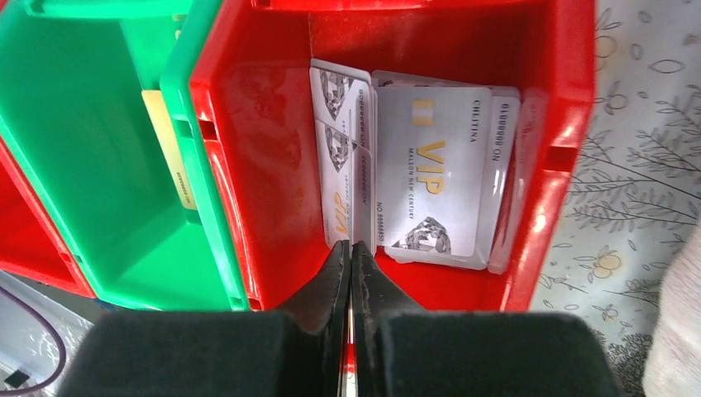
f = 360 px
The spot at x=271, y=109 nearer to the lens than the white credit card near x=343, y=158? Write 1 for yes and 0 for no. 1
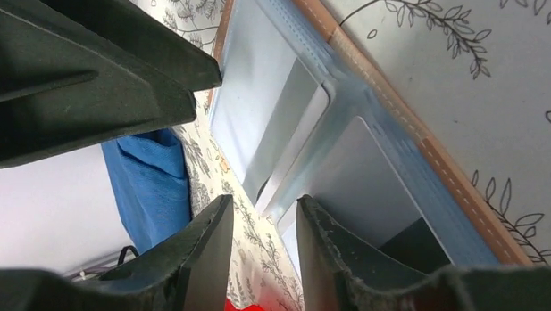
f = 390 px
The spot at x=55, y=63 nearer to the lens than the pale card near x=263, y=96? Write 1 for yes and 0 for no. 1
